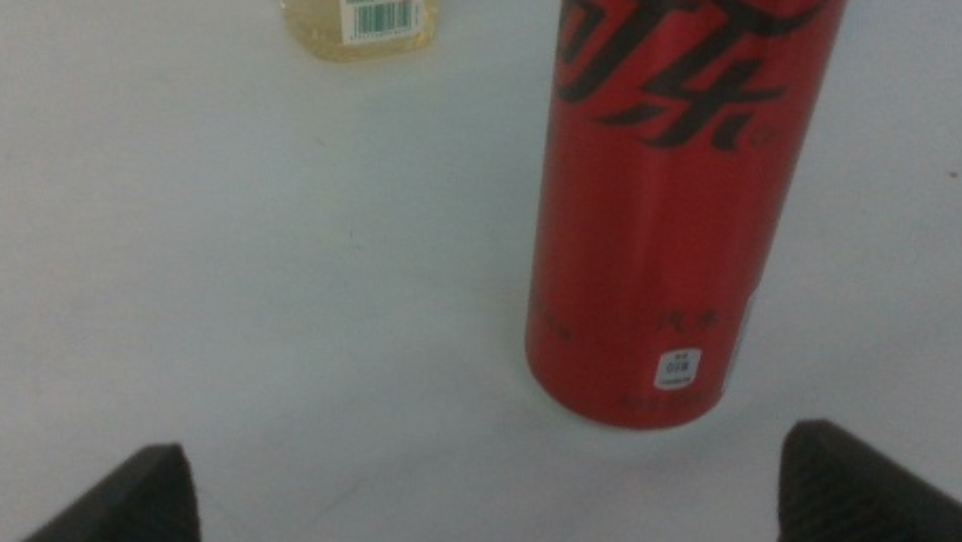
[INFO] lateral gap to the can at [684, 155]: Right 41mm
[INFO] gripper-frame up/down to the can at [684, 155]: Up 23mm
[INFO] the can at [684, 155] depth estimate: 192mm
